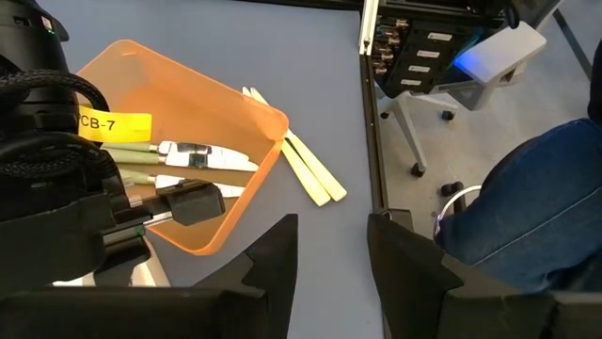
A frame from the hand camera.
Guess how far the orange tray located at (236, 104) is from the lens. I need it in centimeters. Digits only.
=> 38.3
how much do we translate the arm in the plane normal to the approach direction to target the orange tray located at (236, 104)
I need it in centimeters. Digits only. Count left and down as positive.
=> (9.6, -0.6)
